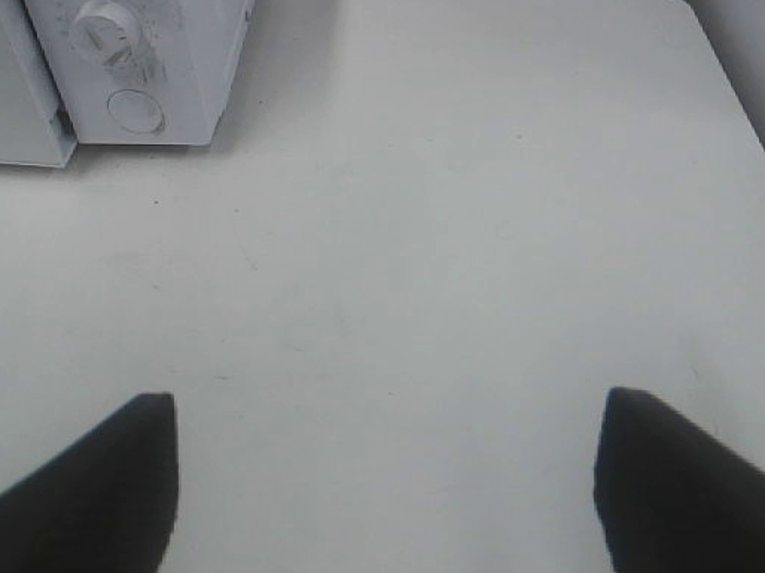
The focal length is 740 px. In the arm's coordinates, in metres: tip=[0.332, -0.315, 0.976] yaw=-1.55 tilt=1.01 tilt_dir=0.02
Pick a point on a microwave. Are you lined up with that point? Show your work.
Microwave: at (182, 12)
Going straight down, the gripper lands: below the image
Offset right in the image: about -0.115 m
Offset up in the image: about 0.337 m
Image right, in the arm's axes = (cos(yaw), sin(yaw)) = (cos(-1.55), sin(-1.55)) = (0.021, -1.000)
Image up, in the arm's axes = (-sin(yaw), cos(yaw)) = (1.000, 0.021)
Move = offset right * image right + offset up * image up = -0.115 * (0.021, -1.000) + 0.337 * (1.000, 0.021) = (0.335, 0.122) m
Goal = tip + move = (0.332, -0.315) + (0.335, 0.122) = (0.667, -0.193) m
Length of the move = sqrt(0.335^2 + 0.122^2) = 0.357 m
Lined up (within 0.02 m)? 0.357 >= 0.02, so no
